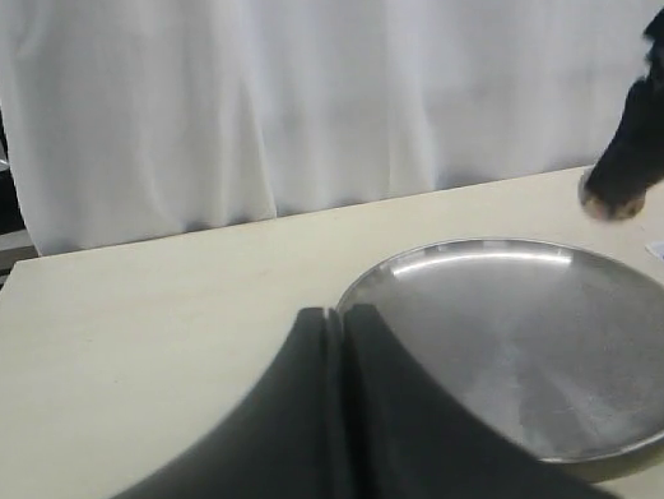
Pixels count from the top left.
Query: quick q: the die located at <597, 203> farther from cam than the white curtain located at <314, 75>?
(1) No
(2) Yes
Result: 1
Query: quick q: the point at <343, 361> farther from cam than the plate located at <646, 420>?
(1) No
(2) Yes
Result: 1
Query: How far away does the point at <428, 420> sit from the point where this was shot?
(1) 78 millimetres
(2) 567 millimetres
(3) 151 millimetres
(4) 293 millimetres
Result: 1
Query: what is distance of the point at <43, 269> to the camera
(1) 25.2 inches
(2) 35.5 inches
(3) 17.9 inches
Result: 1
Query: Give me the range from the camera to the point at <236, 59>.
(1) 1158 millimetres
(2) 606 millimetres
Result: 2
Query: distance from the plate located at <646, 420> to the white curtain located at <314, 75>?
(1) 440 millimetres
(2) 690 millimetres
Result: 1
